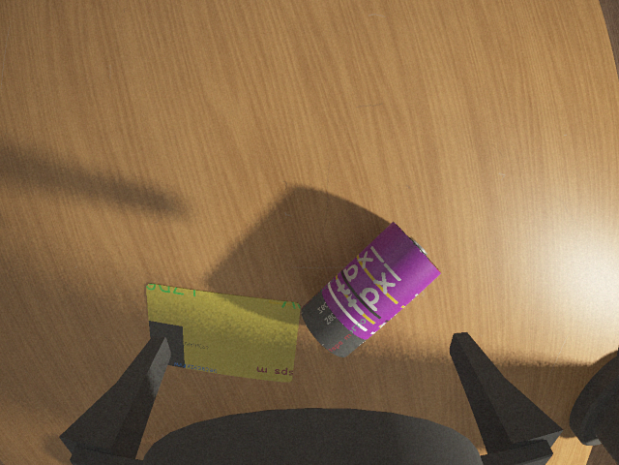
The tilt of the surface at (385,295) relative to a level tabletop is 3 deg.
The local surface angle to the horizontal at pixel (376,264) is 48 deg.
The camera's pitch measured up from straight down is 16 deg.
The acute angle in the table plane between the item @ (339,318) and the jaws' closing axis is 45 deg.
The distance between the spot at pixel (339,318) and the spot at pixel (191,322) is 0.088 m.
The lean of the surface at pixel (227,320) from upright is 90 deg.
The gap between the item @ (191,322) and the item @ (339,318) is 0.006 m.
